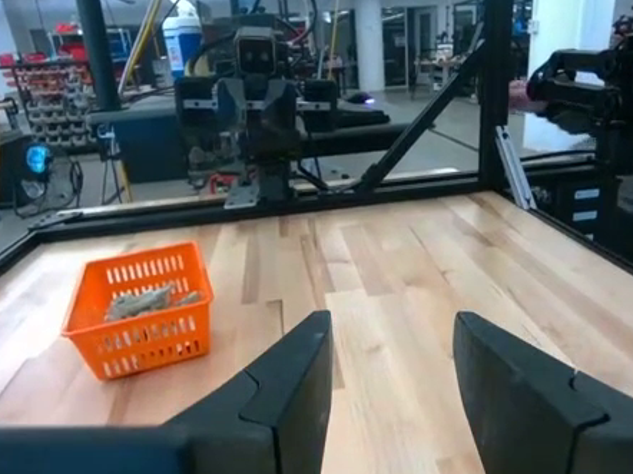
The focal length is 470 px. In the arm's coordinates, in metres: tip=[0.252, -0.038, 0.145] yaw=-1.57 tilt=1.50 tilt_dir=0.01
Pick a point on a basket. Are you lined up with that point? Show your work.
Basket: at (139, 344)
Going straight down, the gripper lands: below the picture
Error right in the picture ≈ -0.191 m
Error up in the picture ≈ 0.216 m
Picture right, in the arm's axes = (cos(yaw), sin(yaw)) = (cos(-1.57), sin(-1.57)) = (0.001, -1.000)
Picture up, in the arm's axes = (-sin(yaw), cos(yaw)) = (1.000, 0.001)
Move = error right · picture right + error up · picture up = -0.191 · (0.001, -1.000) + 0.216 · (1.000, 0.001) = (0.216, 0.191) m
Target = tip + move = (0.252, -0.038) + (0.216, 0.191) = (0.468, 0.153) m
Length of the move = √(0.216² + 0.191²) = 0.288 m
Lined up (within 0.02 m)? 0.288 ≥ 0.02, so no
